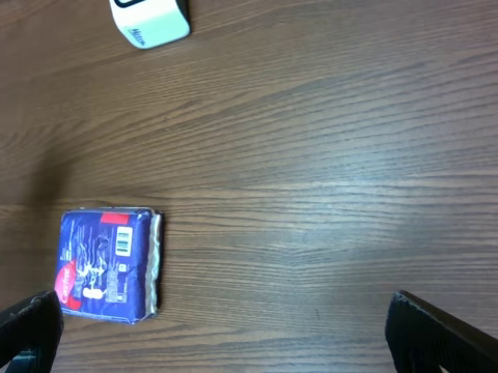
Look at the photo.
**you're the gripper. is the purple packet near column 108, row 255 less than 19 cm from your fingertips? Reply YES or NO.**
NO.

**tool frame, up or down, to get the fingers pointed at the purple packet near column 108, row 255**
Down.

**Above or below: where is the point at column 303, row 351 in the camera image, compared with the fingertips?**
Below.

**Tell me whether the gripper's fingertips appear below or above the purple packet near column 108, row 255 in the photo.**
Below.

